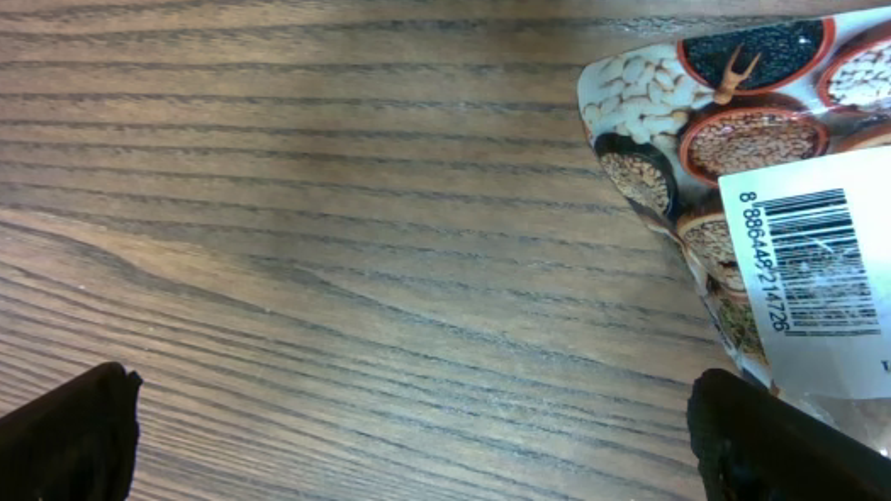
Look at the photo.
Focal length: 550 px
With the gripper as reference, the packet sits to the right.
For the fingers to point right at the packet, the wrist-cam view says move up.
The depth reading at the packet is 4 in.
